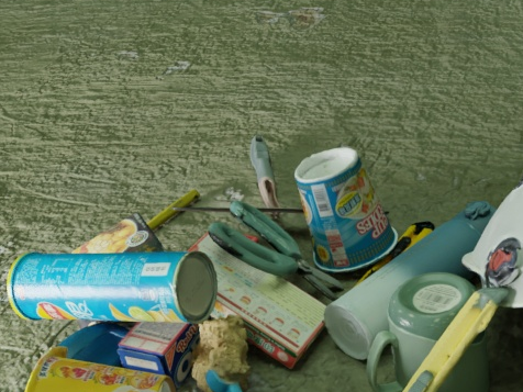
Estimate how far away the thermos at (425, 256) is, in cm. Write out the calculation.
Edges: (329, 335), (495, 208)
Actual size across the line of sight ≈ 20.9 cm
Size in pixels = sqrt((495 - 329)^2 + (335 - 208)^2) = 209 px
Focal length ≈ 1010 px
Distance from the camera = focal length * actual size / size in pixels = 1010 * 20.9 / 209 = 101.0 cm
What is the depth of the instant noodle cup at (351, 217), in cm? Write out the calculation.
Edges: (332, 148), (362, 269)
Actual size across the line of sight ≈ 13.4 cm
Size in pixels = sqrt((362 - 332)^2 + (269 - 148)^2) = 125 px
Distance from the camera = focal length * actual size / size in pixels = 1010 * 13.4 / 125 = 108.3 cm
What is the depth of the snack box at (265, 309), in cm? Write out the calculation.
Edges: (190, 248), (319, 335)
Actual size across the line of sight ≈ 15.6 cm
Size in pixels = sqrt((319 - 190)^2 + (335 - 248)^2) = 156 px
Distance from the camera = focal length * actual size / size in pixels = 1010 * 15.6 / 156 = 101.0 cm
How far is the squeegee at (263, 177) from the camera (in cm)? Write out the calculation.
Edges: (168, 208), (302, 208)
Actual size across the line of sight ≈ 16.6 cm
Size in pixels = 302 - 168 = 134 px
Distance from the camera = focal length * actual size / size in pixels = 1010 * 16.6 / 134 = 125.1 cm
